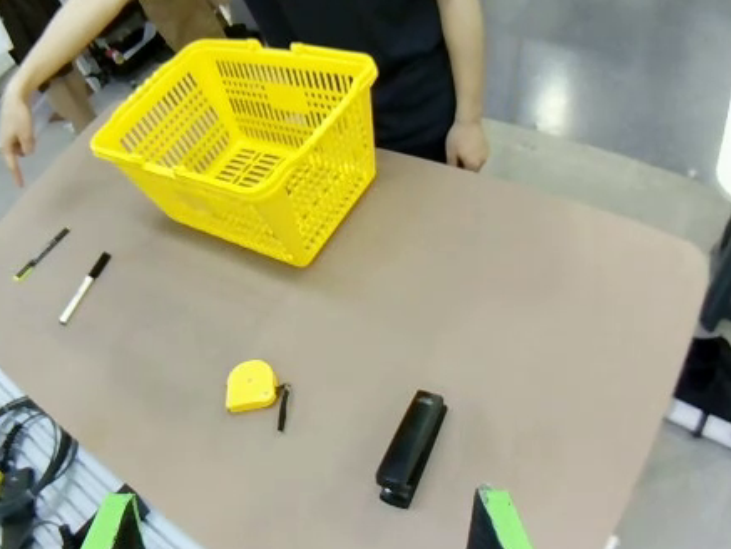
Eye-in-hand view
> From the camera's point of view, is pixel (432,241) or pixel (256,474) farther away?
Pixel (432,241).
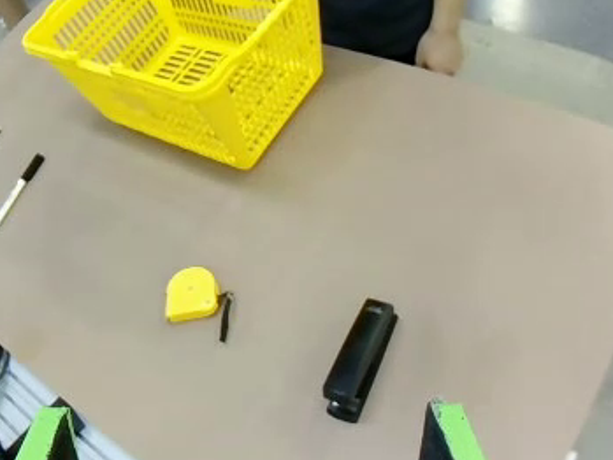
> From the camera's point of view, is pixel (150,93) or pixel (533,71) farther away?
Pixel (533,71).
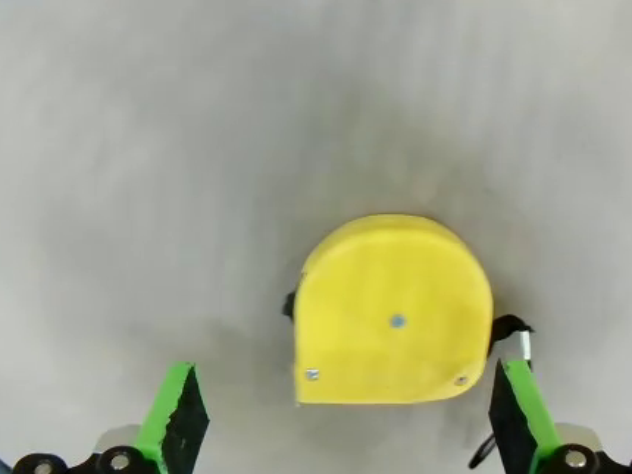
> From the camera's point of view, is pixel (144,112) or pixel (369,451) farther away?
Pixel (369,451).
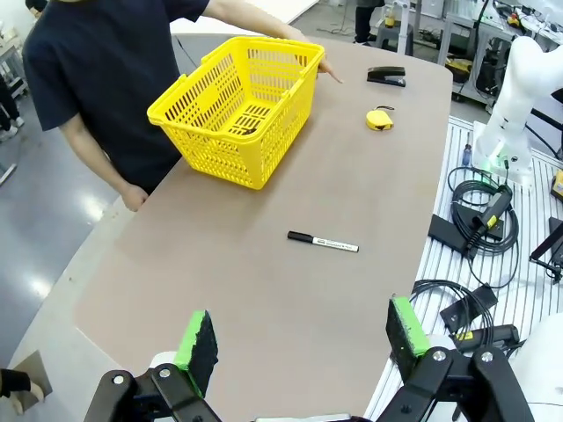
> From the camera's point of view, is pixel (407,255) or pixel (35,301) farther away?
Pixel (35,301).
